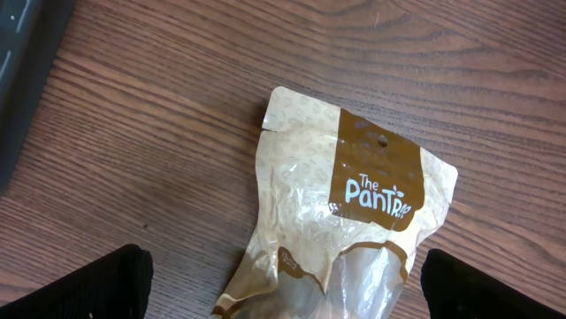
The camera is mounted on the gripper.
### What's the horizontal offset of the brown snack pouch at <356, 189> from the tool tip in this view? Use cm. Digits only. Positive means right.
+4

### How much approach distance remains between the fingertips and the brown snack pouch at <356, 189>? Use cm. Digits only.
6

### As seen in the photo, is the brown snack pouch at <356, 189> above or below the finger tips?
above

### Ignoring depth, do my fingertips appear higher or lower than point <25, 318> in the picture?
higher

